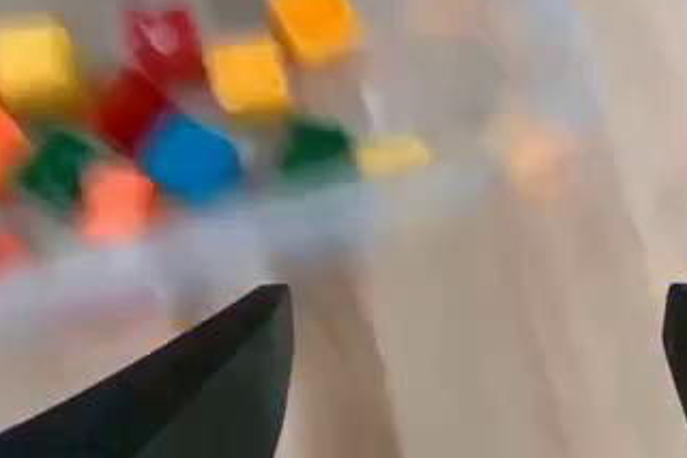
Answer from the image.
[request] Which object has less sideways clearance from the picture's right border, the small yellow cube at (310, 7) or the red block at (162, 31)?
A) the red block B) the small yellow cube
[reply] B)
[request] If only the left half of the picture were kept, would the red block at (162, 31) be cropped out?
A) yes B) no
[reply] B)
